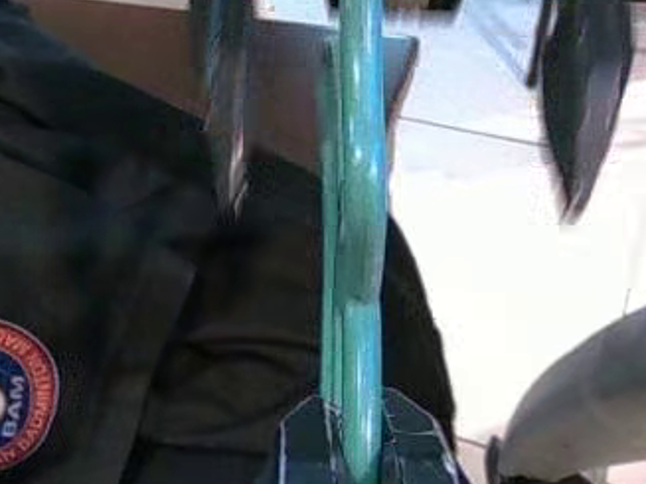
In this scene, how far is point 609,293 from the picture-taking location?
46.65 inches

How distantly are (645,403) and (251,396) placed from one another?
10.39 inches

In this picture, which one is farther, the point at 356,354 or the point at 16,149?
the point at 16,149

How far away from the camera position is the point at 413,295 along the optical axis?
15.88 inches

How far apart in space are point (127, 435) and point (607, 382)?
316mm

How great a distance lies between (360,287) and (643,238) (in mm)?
1233

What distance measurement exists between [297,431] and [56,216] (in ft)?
0.914

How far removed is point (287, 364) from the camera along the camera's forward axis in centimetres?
35.6

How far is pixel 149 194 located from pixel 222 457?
122 mm

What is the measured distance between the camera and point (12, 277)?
328 millimetres

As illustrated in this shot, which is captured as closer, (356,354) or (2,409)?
(356,354)

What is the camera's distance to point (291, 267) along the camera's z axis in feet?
1.245

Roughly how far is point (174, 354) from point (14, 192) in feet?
0.316

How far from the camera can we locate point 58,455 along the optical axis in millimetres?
322

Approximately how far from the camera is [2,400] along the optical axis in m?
0.314

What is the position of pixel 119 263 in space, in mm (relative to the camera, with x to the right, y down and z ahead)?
(-86, 9, 340)

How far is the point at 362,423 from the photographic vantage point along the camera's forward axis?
9.0cm

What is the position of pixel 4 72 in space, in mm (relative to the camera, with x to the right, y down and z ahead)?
(-159, -85, 409)

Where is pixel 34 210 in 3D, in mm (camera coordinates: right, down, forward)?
(-122, -13, 341)

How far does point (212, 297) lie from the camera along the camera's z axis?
1.176 feet
